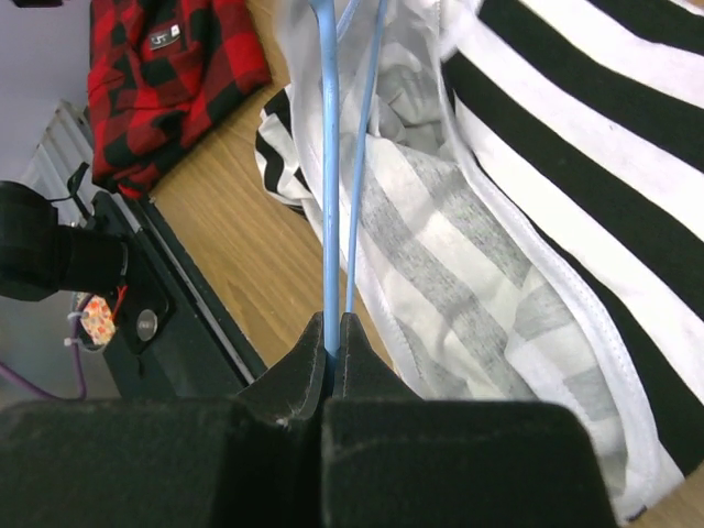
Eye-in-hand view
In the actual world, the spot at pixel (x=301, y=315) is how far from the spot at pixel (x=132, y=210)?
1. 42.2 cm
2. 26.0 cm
2
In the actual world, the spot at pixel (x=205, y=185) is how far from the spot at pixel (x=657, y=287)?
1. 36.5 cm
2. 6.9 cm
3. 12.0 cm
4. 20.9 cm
1
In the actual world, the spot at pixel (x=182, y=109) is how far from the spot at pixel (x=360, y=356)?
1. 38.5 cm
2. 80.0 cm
1
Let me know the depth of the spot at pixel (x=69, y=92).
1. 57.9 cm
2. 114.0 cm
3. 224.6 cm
1
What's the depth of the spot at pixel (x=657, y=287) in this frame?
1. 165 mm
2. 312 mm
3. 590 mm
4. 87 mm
1
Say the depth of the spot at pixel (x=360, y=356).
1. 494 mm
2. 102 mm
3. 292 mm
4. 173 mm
2
